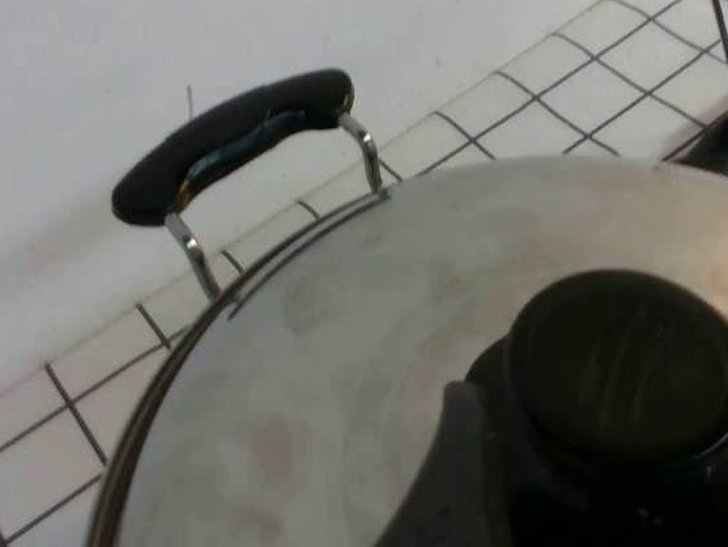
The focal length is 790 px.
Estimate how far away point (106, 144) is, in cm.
36.0
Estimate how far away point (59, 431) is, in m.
0.380
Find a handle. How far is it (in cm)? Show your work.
Pixel: (237, 131)
Endpoints: (112, 208), (347, 76)
Size in the image = sqrt((347 - 112)^2 + (208 - 76)^2) = 270 px
Physical size: about 9.1 cm
Distance from the camera = focal length * physical size / size in the image = 790 * 9.1 / 270 = 26.6 cm
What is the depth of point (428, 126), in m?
0.486
